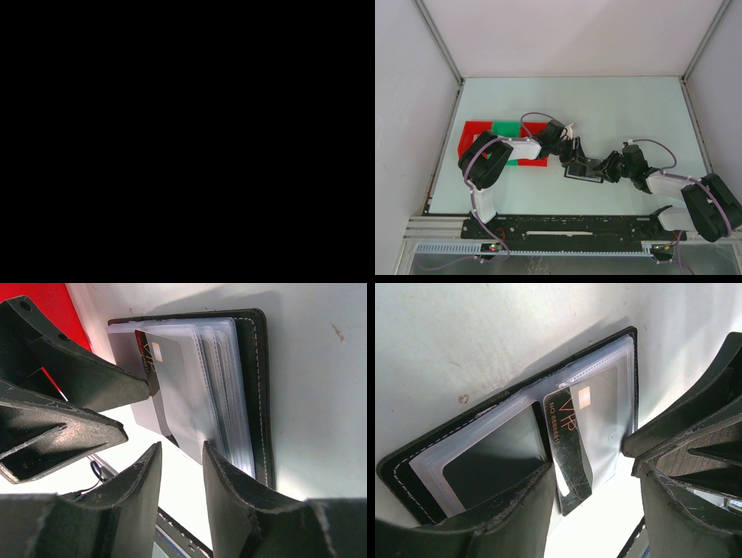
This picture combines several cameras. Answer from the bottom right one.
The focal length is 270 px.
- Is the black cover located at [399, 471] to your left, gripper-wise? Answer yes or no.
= Yes
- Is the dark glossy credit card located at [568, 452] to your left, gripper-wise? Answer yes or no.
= Yes
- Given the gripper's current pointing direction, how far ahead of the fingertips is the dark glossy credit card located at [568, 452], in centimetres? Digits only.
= 0.9
